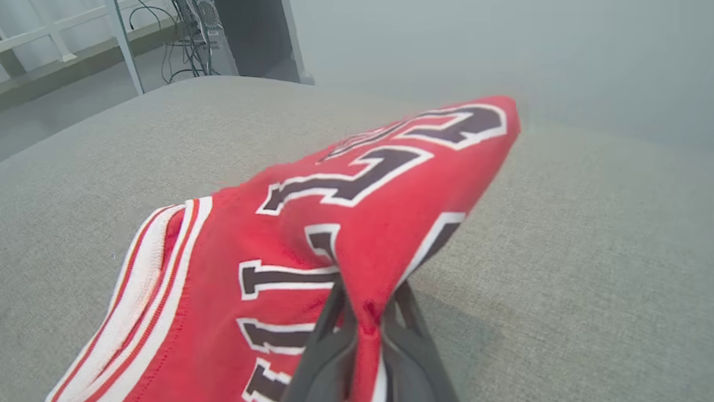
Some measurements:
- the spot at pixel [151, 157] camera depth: 16 inches
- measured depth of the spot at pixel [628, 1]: 20 inches
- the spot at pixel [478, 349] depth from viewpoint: 7 inches
